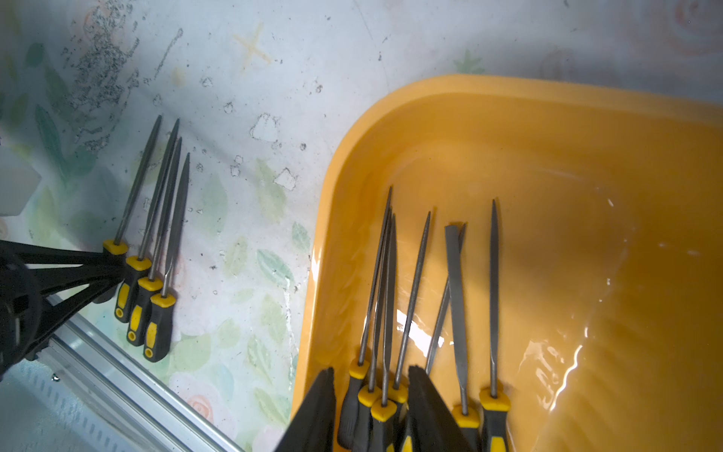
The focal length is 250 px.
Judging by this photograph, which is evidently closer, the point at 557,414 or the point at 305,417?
the point at 305,417

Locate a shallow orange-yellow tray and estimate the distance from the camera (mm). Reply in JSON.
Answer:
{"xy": [547, 156], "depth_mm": 137}

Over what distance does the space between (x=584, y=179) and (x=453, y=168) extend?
68 millimetres

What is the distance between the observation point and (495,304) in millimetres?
157

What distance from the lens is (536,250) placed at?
0.487 ft

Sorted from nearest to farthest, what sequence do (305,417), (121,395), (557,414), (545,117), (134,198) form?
(305,417) < (545,117) < (557,414) < (134,198) < (121,395)

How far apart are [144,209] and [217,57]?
0.443 feet

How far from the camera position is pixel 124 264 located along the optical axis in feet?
0.723

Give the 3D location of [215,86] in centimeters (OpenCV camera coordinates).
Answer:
(-10.8, -10.0, 18.4)

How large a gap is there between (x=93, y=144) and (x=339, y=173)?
0.258 m

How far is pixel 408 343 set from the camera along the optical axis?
0.576 ft

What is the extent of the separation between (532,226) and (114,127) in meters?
0.323

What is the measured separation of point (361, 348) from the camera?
17.7 centimetres

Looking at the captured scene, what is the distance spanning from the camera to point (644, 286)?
5.14 inches

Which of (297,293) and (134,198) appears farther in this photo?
(134,198)

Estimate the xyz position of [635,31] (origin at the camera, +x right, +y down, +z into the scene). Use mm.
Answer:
(135, -95, 127)

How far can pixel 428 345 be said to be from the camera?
0.566 feet

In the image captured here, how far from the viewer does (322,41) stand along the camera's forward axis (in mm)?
162
